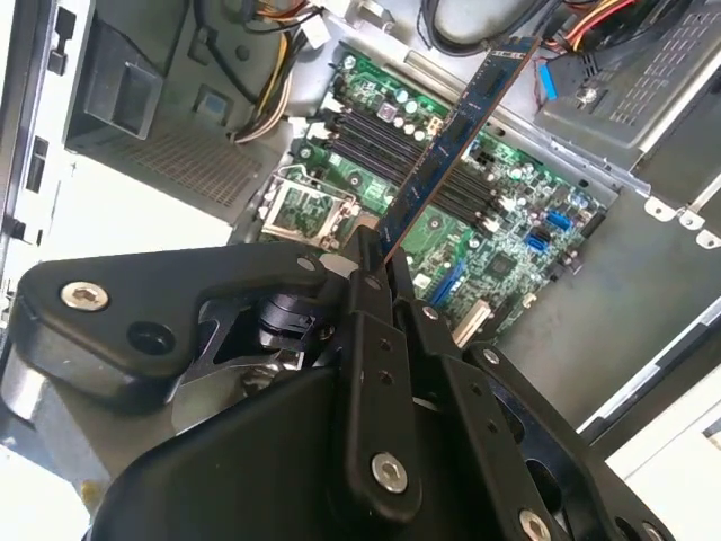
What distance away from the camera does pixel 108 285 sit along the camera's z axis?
0.241 feet

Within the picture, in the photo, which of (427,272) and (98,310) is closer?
(98,310)

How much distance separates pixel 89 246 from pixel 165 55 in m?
0.167

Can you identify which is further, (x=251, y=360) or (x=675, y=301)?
(x=675, y=301)

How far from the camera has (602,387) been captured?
29.7cm

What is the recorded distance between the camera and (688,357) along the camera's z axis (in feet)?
0.779

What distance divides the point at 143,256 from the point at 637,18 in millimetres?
289

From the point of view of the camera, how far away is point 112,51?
182 millimetres

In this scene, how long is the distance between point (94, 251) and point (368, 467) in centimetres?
21.5

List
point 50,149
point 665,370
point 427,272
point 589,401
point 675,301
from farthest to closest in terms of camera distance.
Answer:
point 427,272 > point 589,401 > point 675,301 > point 665,370 > point 50,149

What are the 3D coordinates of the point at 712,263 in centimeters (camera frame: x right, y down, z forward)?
(21.0, -0.4, 26.3)

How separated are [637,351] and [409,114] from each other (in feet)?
0.729

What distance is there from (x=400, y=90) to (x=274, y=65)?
93 mm

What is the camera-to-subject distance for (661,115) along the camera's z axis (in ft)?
0.676

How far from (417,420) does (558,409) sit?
0.931 feet

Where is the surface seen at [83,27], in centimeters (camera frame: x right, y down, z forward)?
(-10.6, -9.3, 16.9)

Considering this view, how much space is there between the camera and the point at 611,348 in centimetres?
30.4

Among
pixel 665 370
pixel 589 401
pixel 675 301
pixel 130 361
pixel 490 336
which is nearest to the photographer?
pixel 130 361

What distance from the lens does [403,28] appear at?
1.023 ft

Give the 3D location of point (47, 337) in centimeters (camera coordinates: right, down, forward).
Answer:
(-4.5, 1.0, 6.3)

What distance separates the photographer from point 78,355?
0.063 m

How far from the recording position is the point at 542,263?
383 millimetres

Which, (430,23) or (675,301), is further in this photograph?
(430,23)
